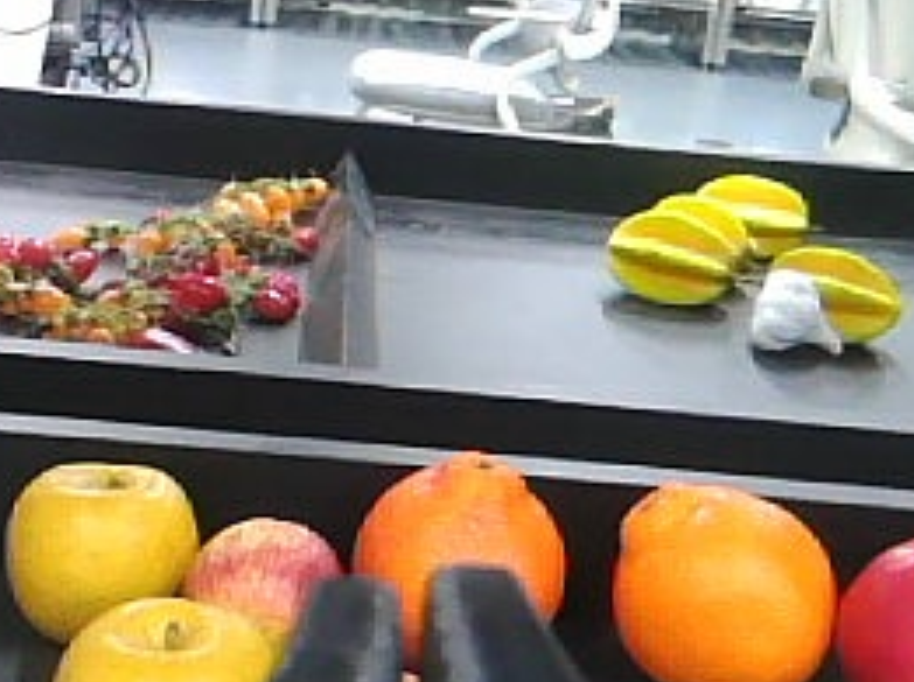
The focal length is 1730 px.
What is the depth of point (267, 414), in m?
0.879
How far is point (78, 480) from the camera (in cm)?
72.6
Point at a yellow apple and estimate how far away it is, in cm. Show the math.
Position in the image: (106, 536)
Opposite edges: (9, 577), (183, 496)
Apparent size = sqrt((183 - 9)^2 + (577 - 496)^2) = 192 px
Actual size: about 7.7 cm
Depth = focal length * actual size / apparent size = 1730 * 7.7 / 192 = 69.4 cm
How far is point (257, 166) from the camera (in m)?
1.518
